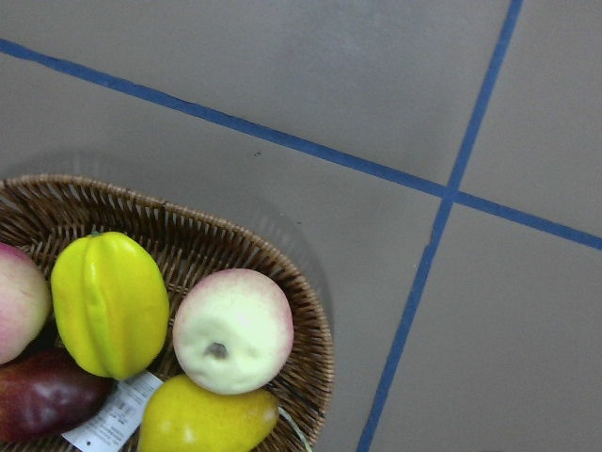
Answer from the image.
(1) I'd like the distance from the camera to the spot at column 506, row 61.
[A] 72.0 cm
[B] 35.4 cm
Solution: B
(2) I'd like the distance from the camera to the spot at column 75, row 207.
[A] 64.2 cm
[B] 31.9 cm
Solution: B
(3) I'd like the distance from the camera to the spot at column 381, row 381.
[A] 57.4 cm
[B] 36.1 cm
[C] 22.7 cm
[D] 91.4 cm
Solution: B
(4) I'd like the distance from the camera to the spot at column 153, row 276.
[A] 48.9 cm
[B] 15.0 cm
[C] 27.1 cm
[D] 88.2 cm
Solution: C
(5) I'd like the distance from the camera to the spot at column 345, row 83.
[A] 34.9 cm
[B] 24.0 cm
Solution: A
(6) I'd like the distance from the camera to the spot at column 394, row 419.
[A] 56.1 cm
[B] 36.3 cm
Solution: B
